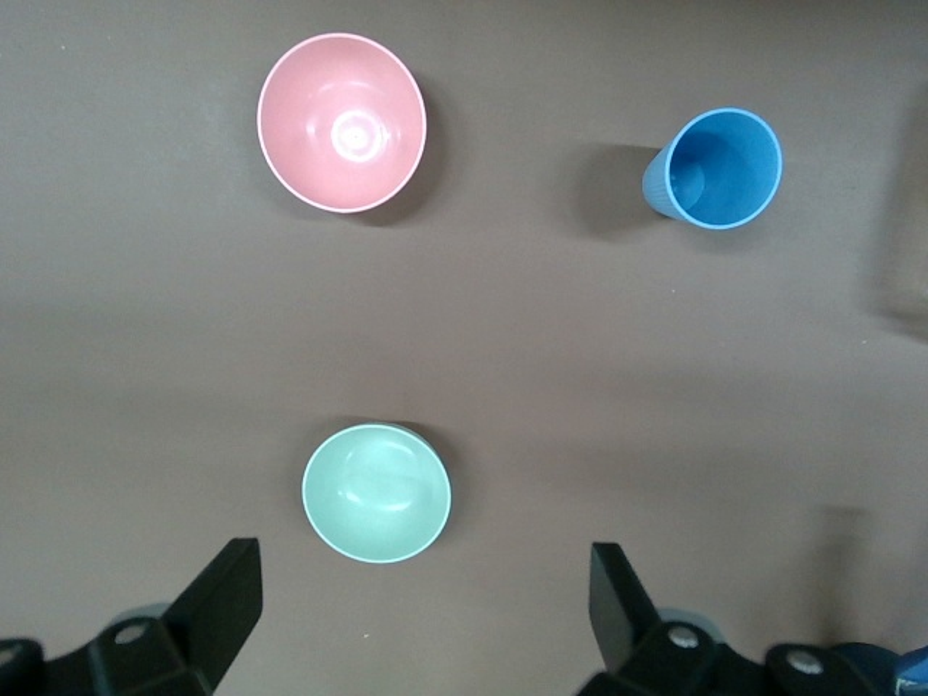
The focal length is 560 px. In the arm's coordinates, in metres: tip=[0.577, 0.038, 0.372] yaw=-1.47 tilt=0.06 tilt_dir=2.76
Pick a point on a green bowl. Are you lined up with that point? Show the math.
Green bowl: pixel (377, 492)
Where the gripper would land: (463, 345)
Error right in the image: about -0.087 m
Error up in the image: about -0.146 m
Image right, in the arm's axes = (cos(yaw), sin(yaw)) = (cos(-1.47), sin(-1.47)) = (0.101, -0.995)
Image up, in the arm's axes = (-sin(yaw), cos(yaw)) = (0.995, 0.101)
Move = error right * image right + error up * image up = -0.087 * (0.101, -0.995) + (-0.146) * (0.995, 0.101) = (-0.154, 0.072) m
Goal = tip + move = (0.577, 0.038) + (-0.154, 0.072) = (0.423, 0.110) m
Length of the move = sqrt((-0.154)^2 + 0.072^2) = 0.170 m
Lined up (within 0.02 m)? 0.170 >= 0.02, so no
